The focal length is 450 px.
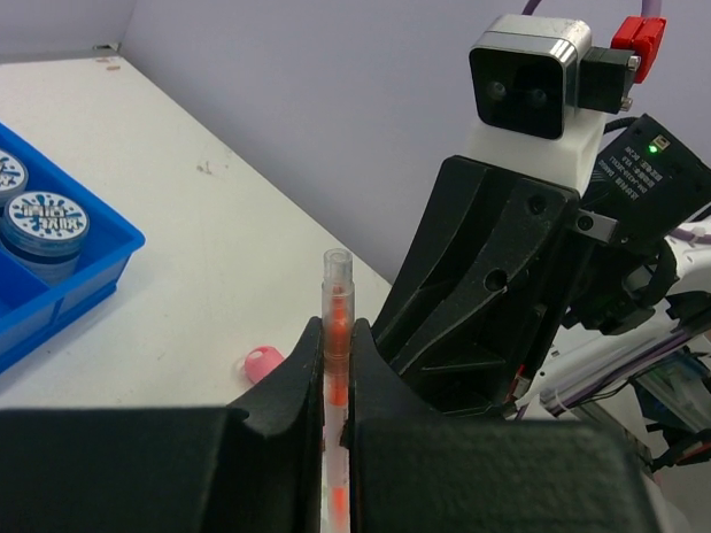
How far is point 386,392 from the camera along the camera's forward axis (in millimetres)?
85

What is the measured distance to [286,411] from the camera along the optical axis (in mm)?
73

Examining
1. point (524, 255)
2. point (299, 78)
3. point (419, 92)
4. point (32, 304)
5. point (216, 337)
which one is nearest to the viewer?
point (524, 255)

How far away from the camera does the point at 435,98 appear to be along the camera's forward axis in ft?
2.257

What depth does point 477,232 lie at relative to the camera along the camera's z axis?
192 mm

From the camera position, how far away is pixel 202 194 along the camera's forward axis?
0.659m

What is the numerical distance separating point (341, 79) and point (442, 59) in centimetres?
16.2

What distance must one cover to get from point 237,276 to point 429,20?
1.493 feet

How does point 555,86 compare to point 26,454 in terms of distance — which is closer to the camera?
point 26,454

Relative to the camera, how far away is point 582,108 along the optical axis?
0.182 metres

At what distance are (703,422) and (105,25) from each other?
1.633 m

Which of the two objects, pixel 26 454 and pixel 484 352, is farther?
pixel 484 352

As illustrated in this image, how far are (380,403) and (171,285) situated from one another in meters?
0.494

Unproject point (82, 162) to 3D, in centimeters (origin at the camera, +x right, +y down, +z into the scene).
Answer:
(-34.1, -13.0, 56.1)

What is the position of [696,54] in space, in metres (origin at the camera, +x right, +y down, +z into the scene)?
(0.437, -0.272, 0.566)

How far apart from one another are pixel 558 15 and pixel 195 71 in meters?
0.585

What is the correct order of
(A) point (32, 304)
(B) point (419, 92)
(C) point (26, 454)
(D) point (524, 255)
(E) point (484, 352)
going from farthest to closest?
(B) point (419, 92) → (A) point (32, 304) → (E) point (484, 352) → (D) point (524, 255) → (C) point (26, 454)

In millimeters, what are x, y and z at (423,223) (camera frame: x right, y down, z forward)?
(29, -19, 194)

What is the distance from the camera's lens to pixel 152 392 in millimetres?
426

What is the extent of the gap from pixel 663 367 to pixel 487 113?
138.3cm

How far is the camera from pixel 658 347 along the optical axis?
2.335ft

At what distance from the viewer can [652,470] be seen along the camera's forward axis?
3.100ft
